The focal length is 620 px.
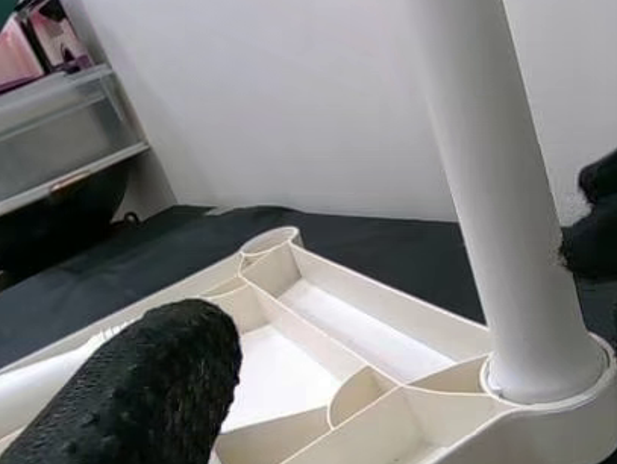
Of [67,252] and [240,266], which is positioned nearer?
[240,266]

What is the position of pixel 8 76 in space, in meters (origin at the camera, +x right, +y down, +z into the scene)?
(-0.474, -0.246, 1.046)

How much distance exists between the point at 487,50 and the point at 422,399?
14.7 cm

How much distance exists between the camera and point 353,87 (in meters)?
0.581

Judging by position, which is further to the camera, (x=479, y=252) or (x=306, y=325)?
(x=306, y=325)

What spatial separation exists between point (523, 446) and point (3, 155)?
901 millimetres

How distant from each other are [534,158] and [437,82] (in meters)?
0.044

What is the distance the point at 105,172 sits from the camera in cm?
95.0

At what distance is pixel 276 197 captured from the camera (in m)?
0.800

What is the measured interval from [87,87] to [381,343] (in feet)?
2.463

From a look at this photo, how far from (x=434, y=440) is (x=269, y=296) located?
0.200 metres

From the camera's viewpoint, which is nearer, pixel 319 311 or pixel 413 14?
pixel 413 14

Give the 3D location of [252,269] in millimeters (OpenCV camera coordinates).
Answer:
(-45, 30, 501)

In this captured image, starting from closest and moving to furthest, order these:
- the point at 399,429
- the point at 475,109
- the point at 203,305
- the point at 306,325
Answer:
the point at 203,305
the point at 475,109
the point at 399,429
the point at 306,325

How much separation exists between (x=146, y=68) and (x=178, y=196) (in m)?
0.211

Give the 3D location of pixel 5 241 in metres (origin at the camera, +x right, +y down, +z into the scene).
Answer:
(-0.454, 0.016, 0.978)

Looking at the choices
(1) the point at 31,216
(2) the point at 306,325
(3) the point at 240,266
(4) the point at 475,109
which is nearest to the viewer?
(4) the point at 475,109

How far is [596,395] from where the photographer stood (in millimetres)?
215

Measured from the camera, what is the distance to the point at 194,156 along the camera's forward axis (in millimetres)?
953

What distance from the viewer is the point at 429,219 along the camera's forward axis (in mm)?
560

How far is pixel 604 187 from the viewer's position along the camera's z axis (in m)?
0.193

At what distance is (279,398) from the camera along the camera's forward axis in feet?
1.198

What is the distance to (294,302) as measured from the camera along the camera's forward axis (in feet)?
1.512
